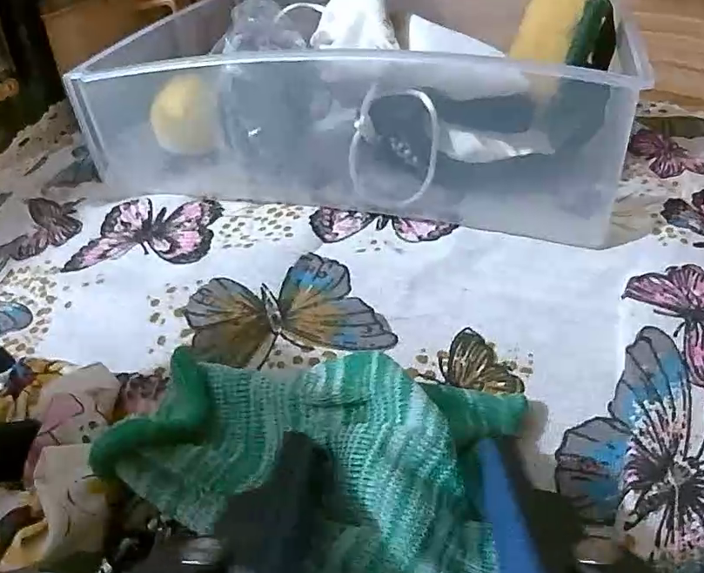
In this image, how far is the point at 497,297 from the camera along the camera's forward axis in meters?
0.179

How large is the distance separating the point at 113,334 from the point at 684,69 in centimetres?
43.7

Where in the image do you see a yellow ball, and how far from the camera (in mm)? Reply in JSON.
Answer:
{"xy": [183, 113], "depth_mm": 223}

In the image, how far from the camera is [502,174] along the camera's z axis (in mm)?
189

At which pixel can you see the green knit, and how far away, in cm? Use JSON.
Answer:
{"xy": [357, 439], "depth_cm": 11.4}

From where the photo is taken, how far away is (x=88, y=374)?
6.28 inches

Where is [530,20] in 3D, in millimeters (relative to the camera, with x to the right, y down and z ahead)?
(76, -119, 208)

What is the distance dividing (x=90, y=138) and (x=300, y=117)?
12.4cm

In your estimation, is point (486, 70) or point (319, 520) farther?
point (486, 70)

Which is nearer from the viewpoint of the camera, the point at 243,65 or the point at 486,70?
the point at 486,70

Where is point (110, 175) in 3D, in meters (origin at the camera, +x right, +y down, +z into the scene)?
(-0.132, -0.061, 0.268)

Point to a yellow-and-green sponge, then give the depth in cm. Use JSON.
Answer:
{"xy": [561, 21], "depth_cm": 19.9}

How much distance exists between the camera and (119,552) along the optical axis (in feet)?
0.374

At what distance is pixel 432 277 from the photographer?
0.191 metres

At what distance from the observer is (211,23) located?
1.029 feet

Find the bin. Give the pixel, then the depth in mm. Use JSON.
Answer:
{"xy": [583, 196], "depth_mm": 181}

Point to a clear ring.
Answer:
(397, 160)

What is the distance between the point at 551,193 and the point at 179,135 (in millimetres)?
163

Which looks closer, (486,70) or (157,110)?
(486,70)

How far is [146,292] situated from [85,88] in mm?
111

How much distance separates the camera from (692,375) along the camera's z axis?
5.39 inches

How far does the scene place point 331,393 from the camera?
12.8 cm
